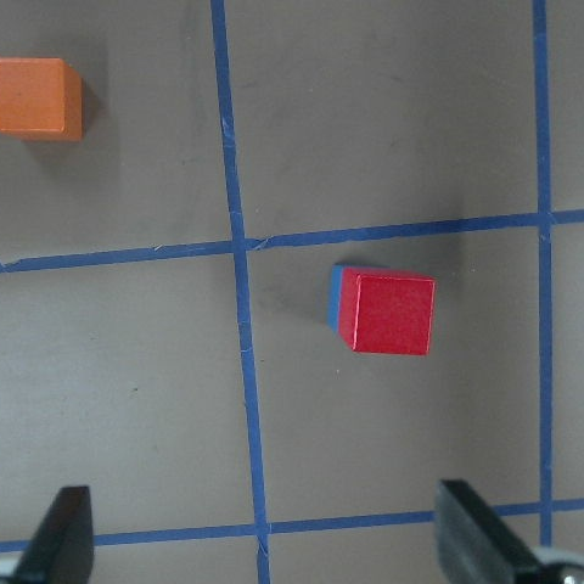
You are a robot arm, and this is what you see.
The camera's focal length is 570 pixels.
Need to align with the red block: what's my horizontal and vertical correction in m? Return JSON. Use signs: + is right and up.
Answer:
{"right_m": 0.092, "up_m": 0.029}
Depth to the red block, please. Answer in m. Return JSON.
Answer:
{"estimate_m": 0.347}
